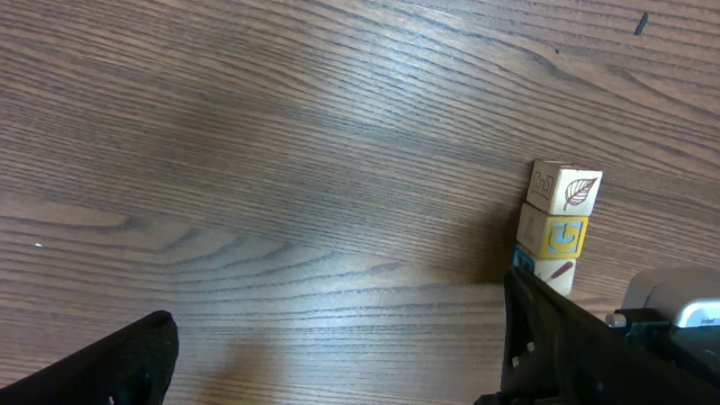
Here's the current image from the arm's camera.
Operator: how much to nudge the hand left or right for the white block at pixel <564, 187>
a. 0.128m to the right
b. 0.128m to the left
Robot: a. 0.128m to the right
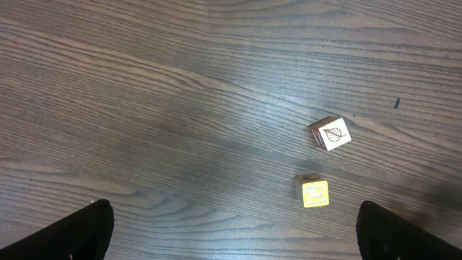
Operator: how much to nudge the hand left or right for the block at pixel <329, 130>
a. 0.112m to the left
b. 0.112m to the right
Robot: b. 0.112m to the right
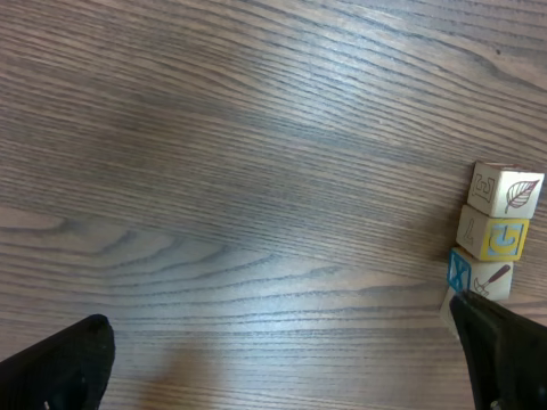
Operator: how much to nudge the hand left or right for the white block at pixel <505, 189>
a. 0.128m to the left
b. 0.128m to the right
Robot: b. 0.128m to the right
